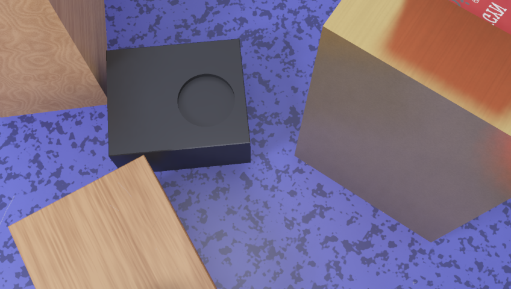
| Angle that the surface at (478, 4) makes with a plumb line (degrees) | 13 deg |
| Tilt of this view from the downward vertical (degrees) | 18 deg |
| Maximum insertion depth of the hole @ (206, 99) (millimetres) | 4 millimeters |
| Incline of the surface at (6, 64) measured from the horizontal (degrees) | 90 deg |
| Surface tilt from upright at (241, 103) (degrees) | 90 deg |
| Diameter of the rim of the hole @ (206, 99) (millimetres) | 35 millimeters |
